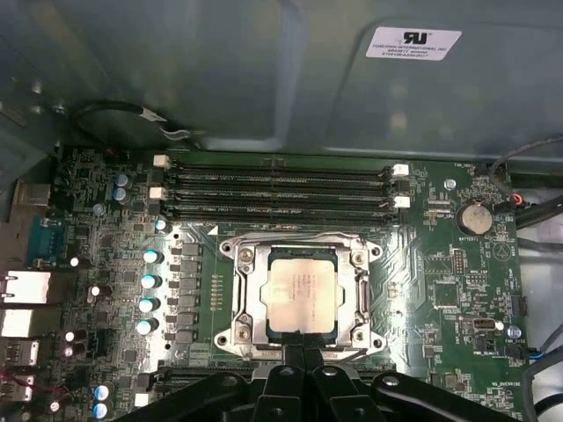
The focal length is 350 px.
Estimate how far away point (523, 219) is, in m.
0.24
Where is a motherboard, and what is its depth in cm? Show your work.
Position in the image: (182, 263)
Edges: (5, 285), (520, 285)
Size in the image = 520 - 5 = 515 px
Real size ≈ 30.7 cm
Distance = focal length × real size / size in the image = 350 × 30.7 / 515 = 20.9 cm
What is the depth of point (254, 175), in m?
0.23
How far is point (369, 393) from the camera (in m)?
0.11
